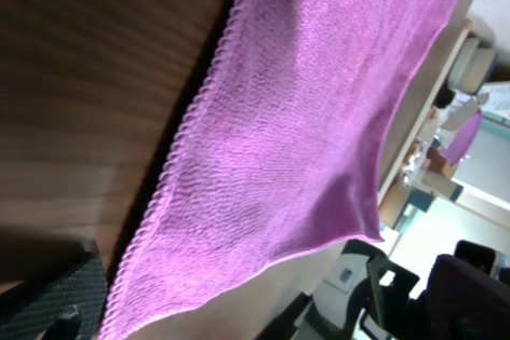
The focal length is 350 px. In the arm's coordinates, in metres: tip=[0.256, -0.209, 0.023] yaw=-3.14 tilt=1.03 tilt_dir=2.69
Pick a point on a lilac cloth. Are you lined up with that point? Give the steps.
Lilac cloth: at (264, 198)
Going straight down, the gripper lands at: (163, 206)
Gap right in the picture ≈ 0.054 m
Gap up in the picture ≈ -0.060 m, ignoring height (the point only appears above the landing spot because of the viewpoint)
Picture right, in the arm's axes = (cos(yaw), sin(yaw)) = (cos(-3.14), sin(-3.14)) = (-1.000, -0.002)
Picture up, in the arm's axes = (-sin(yaw), cos(yaw)) = (0.002, -1.000)
Move = gap right * picture right + gap up * picture up = 0.054 * (-1.000, -0.002) + (-0.060) * (0.002, -1.000) = (-0.054, 0.060) m
Goal = tip + move = (0.256, -0.209) + (-0.054, 0.060) = (0.202, -0.149) m
Length of the move = sqrt((-0.054)^2 + 0.060^2) = 0.081 m
Lined up (within 0.02 m)? 0.081 >= 0.02, so no
